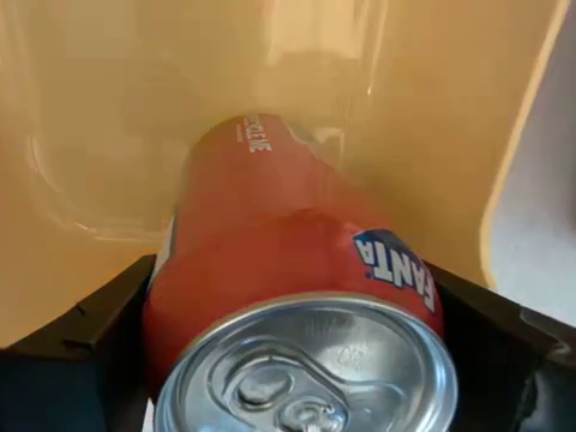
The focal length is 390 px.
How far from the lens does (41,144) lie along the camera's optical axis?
154 mm

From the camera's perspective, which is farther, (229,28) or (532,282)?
(532,282)

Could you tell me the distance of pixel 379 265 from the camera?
2.63 inches

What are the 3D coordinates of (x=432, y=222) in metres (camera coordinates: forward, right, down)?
(0.132, 0.047, 0.002)

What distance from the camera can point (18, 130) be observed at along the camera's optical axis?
149mm

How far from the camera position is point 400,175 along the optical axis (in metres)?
0.15

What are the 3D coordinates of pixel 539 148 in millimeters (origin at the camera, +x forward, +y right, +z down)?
(197, 121, -33)

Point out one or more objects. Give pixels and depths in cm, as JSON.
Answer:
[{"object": "red soda can", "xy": [294, 301], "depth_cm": 5.8}]

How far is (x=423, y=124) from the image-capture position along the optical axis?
5.63 inches

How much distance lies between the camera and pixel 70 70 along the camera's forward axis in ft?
0.48

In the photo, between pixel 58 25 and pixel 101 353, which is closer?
pixel 101 353

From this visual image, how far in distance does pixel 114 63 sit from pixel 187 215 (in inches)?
3.69

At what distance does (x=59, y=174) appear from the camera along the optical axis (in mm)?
160

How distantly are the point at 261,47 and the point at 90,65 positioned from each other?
0.218ft

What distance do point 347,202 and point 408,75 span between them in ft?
0.30

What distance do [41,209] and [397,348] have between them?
0.524ft

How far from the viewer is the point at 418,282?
0.07 m

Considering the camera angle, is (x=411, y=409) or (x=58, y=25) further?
(x=58, y=25)
